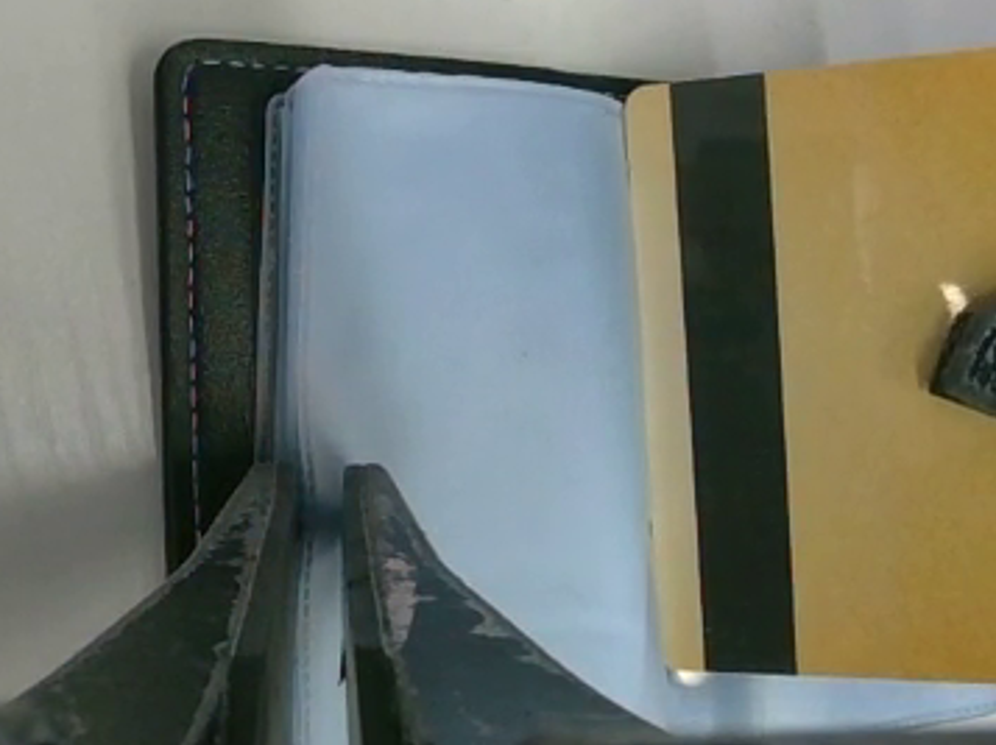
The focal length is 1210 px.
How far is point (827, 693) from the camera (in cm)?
17.9
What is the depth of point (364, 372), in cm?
15.2
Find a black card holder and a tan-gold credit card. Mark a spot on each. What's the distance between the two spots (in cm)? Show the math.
Black card holder: pixel (221, 79), depth ≈ 15.0 cm
Tan-gold credit card: pixel (835, 185), depth ≈ 16.0 cm
Gap across the image ≈ 8.1 cm
Depth gap = 16.0 - 15.0 = 1.0 cm
Distance = √(gap across the image² + depth gap²) = √(8.1² + 1.0²) = 8.2 cm
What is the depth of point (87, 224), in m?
0.15
